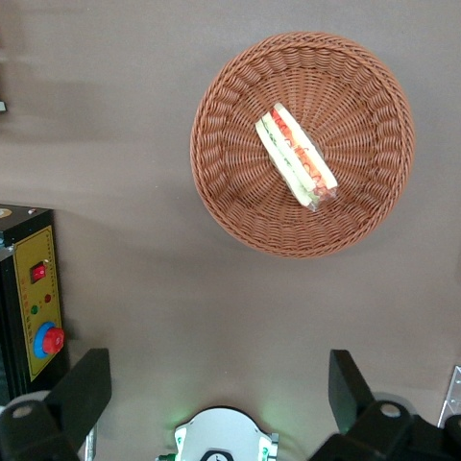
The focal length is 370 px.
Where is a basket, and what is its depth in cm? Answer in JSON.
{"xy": [345, 98], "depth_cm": 50.6}
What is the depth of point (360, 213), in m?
0.534
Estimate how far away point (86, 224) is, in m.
0.607
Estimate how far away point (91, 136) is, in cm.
55.9
